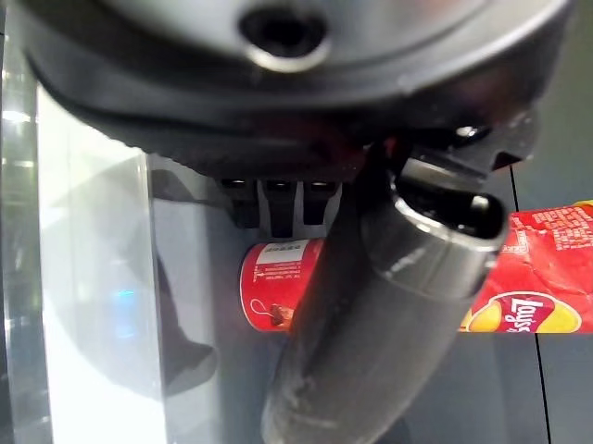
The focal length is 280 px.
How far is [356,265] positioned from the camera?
0.078 metres

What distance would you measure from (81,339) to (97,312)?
15 mm

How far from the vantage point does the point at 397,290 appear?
72 mm

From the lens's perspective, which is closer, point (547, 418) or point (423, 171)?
point (423, 171)

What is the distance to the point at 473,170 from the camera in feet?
0.231

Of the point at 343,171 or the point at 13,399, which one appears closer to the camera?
the point at 343,171

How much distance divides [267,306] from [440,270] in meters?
0.121

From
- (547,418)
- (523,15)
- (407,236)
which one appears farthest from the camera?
(547,418)

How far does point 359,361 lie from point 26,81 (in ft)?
0.644

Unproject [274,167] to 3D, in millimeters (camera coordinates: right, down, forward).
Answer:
(-11, -19, 84)

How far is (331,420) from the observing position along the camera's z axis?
0.092 meters

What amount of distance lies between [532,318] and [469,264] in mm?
101

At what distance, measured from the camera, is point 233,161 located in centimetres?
7.8

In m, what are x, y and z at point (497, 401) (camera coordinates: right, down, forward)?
(0.216, 0.197, 0.327)

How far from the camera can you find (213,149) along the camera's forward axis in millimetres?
69

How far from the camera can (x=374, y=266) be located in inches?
2.90

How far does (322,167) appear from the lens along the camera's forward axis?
0.278ft
